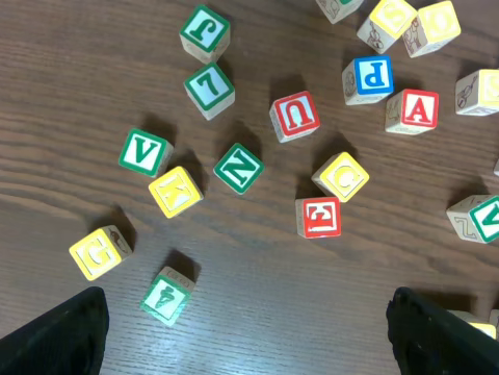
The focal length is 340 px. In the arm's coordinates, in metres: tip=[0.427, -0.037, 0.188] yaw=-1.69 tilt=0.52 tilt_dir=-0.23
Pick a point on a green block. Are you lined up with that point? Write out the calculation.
Green block: pixel (239, 168)
Where the gripper would land: (229, 241)
Offset right in the picture ≈ 0.006 m
Offset up in the picture ≈ 0.058 m
Picture right, in the arm's axes = (cos(yaw), sin(yaw)) = (cos(-1.69), sin(-1.69)) = (-0.119, -0.993)
Picture up, in the arm's axes = (-sin(yaw), cos(yaw)) = (0.993, -0.119)
Move = offset right × picture right + offset up × picture up = 0.006 × (-0.119, -0.993) + 0.058 × (0.993, -0.119) = (0.057, -0.013) m
Goal = tip + move = (0.427, -0.037) + (0.057, -0.013) = (0.484, -0.050) m
Distance to move = √(0.057² + (-0.013)²) = 0.058 m
Lined up (within 0.02 m)? 0.058 ≥ 0.02, so no
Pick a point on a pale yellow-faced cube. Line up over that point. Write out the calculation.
Pale yellow-faced cube: pixel (175, 191)
Where the gripper would land: (229, 241)
Offset right in the picture ≈ -0.043 m
Offset up in the picture ≈ 0.040 m
Picture right, in the arm's axes = (cos(yaw), sin(yaw)) = (cos(-1.69), sin(-1.69)) = (-0.119, -0.993)
Picture up, in the arm's axes = (-sin(yaw), cos(yaw)) = (0.993, -0.119)
Move = offset right × picture right + offset up × picture up = -0.043 × (-0.119, -0.993) + 0.040 × (0.993, -0.119) = (0.045, 0.038) m
Goal = tip + move = (0.427, -0.037) + (0.045, 0.038) = (0.472, 0.001) m
Distance to move = √(0.045² + 0.038²) = 0.059 m
Lined up before moving (within 0.02 m)? 0.059 ≥ 0.02, so no
